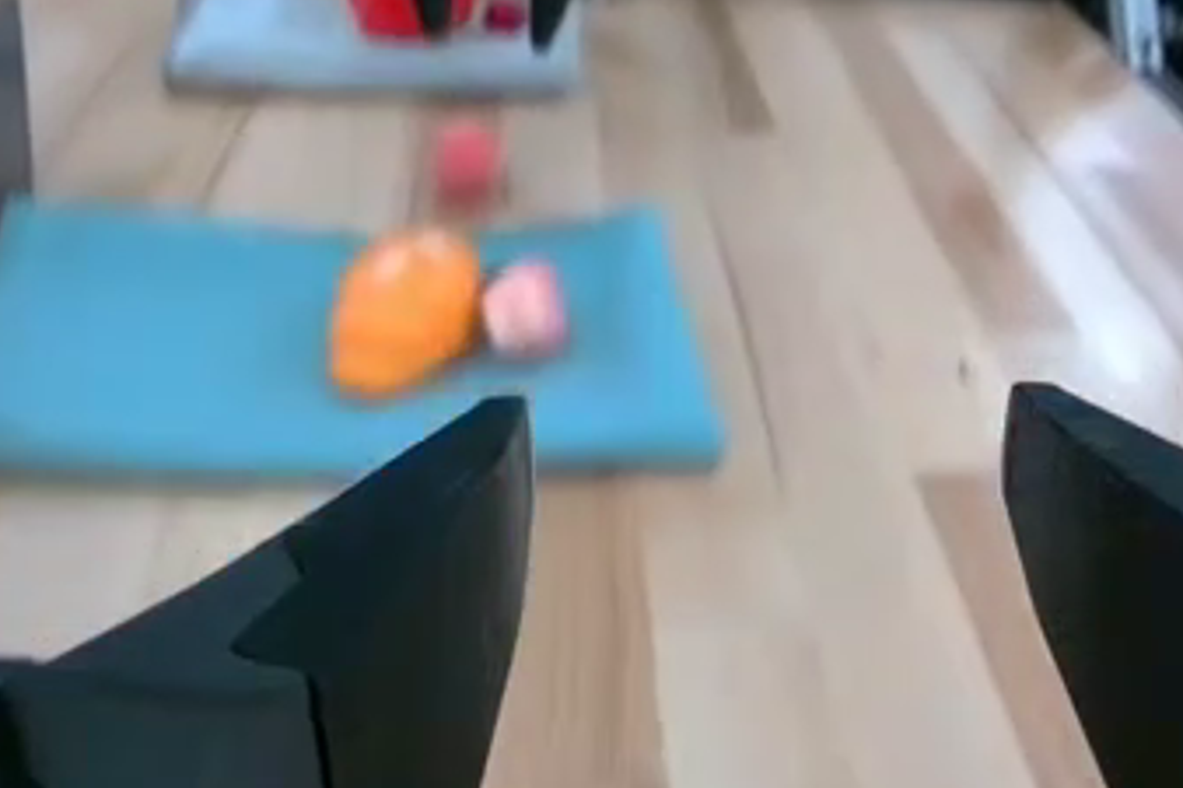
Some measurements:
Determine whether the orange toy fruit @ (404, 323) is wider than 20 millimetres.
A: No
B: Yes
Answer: B
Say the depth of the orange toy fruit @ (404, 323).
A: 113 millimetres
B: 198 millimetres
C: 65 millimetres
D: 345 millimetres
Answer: D
